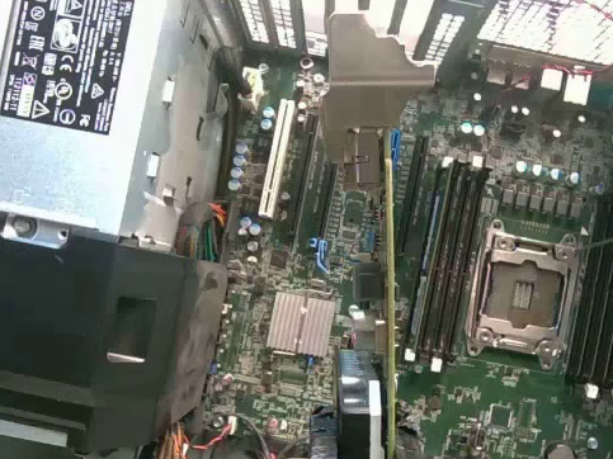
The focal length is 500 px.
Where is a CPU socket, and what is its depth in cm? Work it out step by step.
Pixel: (523, 285)
Endpoints: (512, 350), (534, 239)
Size in the image = √((534 − 512)² + (350 − 239)²) = 113 px
Physical size ≈ 8.4 cm
Distance from the camera = focal length × physical size / size in the image = 500 × 8.4 / 113 = 37.2 cm
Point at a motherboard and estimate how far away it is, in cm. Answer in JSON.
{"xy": [518, 178], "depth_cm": 37.1}
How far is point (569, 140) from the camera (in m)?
0.37
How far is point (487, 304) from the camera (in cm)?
37.1
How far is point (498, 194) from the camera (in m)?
0.37
